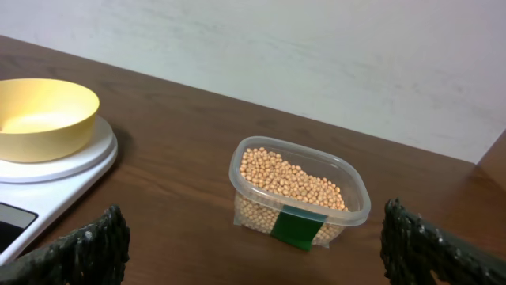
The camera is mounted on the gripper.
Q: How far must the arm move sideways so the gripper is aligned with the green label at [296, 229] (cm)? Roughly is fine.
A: 5 centimeters right or so.
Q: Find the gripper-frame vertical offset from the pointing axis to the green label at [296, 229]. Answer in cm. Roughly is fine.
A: It's 13 centimeters down.
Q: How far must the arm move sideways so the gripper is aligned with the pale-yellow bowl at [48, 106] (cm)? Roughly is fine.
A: 25 centimeters left or so.
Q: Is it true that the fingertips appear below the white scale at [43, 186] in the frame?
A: Yes.
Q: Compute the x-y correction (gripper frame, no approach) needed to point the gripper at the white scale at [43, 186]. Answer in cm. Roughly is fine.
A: It's 21 centimeters left and 8 centimeters down.
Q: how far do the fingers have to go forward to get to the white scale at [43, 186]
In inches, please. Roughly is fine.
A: 6 inches ahead.
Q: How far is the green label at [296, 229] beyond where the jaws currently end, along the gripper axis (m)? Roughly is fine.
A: Around 0.14 meters to go.
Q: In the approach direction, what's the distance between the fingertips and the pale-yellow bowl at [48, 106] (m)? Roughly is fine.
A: The pale-yellow bowl at [48, 106] is 0.22 meters ahead.
